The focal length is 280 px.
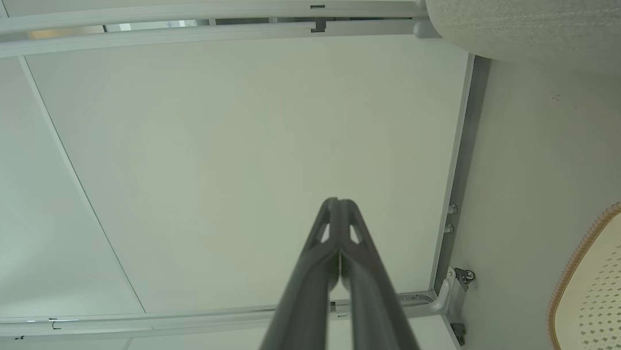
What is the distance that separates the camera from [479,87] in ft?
2.573

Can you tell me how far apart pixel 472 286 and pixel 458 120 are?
0.565 m

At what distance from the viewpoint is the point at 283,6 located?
69.8 cm

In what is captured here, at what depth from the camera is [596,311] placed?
14.79 inches

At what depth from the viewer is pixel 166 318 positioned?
1124mm

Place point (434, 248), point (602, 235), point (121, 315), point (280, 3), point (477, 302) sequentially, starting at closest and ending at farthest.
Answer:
point (602, 235), point (280, 3), point (477, 302), point (434, 248), point (121, 315)

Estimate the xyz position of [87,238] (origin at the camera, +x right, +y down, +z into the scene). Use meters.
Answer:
(-0.766, 0.219, 0.987)

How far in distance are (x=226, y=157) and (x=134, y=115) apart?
26.8 cm

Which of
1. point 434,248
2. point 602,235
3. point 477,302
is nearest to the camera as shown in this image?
point 602,235

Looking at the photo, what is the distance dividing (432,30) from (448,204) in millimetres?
548

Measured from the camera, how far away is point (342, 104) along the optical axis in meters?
0.795

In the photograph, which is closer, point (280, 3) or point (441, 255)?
point (280, 3)

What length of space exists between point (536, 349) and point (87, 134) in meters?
1.330

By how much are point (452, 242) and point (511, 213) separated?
0.364 metres

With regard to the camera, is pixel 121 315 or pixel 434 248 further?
pixel 121 315

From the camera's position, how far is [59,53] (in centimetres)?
74.7

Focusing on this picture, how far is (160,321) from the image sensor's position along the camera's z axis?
111.9 cm

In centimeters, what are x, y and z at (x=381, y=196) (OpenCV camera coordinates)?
(23.6, 7.2, 91.5)

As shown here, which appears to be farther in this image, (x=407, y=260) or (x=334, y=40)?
(x=407, y=260)

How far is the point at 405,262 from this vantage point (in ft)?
3.389

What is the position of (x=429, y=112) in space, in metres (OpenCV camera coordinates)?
(0.349, -0.181, 0.801)

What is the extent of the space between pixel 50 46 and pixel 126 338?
1016mm

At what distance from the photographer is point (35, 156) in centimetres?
86.4
